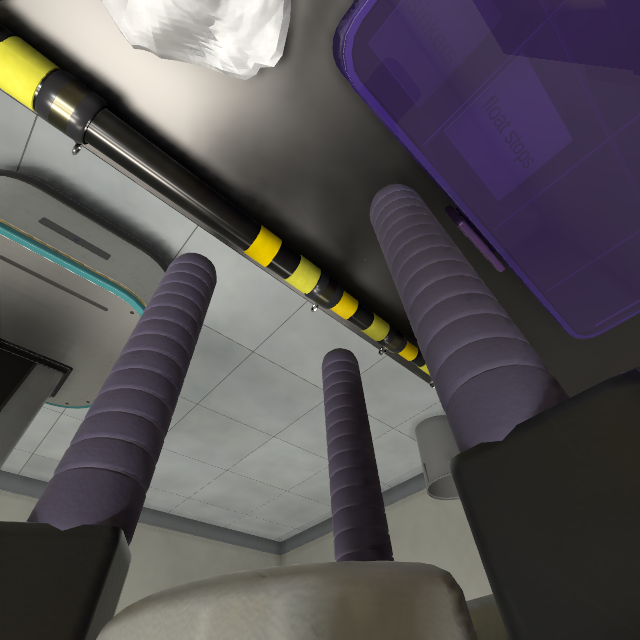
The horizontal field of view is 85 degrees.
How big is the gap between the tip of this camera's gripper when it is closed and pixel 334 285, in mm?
17

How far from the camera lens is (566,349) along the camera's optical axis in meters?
0.205

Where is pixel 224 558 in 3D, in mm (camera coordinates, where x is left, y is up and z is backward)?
(576, -1439, -2112)

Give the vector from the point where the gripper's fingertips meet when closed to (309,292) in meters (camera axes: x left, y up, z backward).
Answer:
(0.000, -0.004, -0.011)

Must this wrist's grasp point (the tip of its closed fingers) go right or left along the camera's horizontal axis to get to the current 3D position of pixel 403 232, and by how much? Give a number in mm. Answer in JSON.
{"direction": "right", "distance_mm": 25}

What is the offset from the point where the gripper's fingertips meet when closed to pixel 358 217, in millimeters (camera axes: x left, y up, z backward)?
(-21, 28, -7)

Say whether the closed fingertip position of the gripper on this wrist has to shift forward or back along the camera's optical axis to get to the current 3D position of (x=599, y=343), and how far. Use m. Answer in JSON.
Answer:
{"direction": "forward", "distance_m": 0.063}

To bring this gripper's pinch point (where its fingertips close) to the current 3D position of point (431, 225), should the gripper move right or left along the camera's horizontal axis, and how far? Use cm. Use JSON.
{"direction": "right", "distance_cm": 3.2}

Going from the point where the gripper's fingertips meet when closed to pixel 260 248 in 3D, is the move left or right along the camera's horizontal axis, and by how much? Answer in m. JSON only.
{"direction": "left", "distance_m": 0.019}

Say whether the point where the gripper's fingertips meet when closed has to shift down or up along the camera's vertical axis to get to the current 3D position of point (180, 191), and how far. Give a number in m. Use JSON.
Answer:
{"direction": "up", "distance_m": 0.029}

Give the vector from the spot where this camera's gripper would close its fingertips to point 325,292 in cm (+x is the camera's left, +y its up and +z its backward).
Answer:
(-0.7, -0.4, -1.1)

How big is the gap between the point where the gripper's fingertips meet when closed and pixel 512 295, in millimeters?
109

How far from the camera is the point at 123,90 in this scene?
115mm

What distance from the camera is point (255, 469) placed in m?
1.767

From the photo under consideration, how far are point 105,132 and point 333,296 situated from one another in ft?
0.320

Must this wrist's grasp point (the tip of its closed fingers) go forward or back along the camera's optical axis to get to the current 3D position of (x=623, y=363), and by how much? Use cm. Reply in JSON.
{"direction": "forward", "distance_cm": 7.6}

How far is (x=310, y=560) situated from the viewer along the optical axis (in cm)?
215.4

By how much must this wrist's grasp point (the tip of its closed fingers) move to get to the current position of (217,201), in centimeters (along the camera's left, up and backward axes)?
(3.3, 2.8, 1.3)
